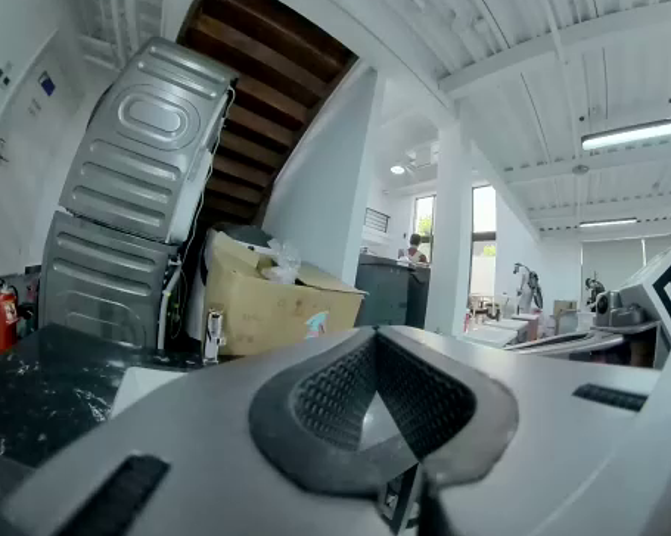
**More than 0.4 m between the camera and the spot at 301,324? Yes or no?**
Yes

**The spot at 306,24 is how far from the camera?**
1.048 m

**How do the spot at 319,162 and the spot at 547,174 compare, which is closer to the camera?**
The spot at 319,162

